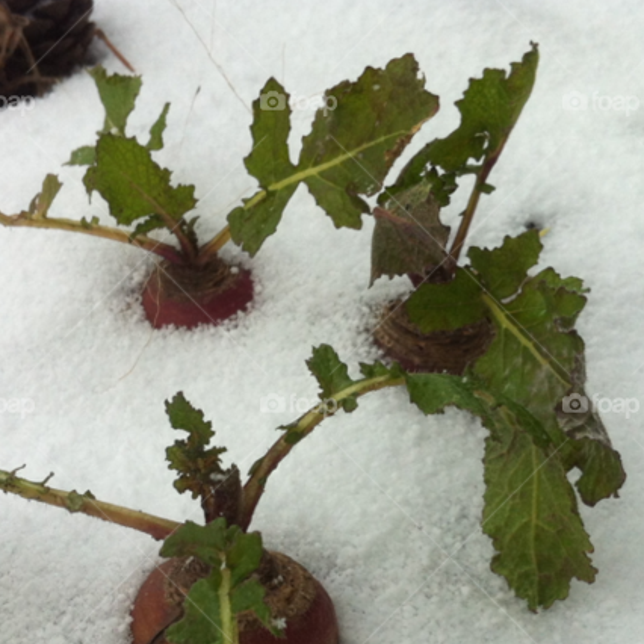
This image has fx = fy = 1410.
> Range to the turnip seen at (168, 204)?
60.4 centimetres
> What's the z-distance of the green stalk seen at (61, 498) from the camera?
50.5 centimetres
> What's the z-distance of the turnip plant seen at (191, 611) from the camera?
46.7 centimetres
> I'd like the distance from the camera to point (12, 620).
56.2 centimetres
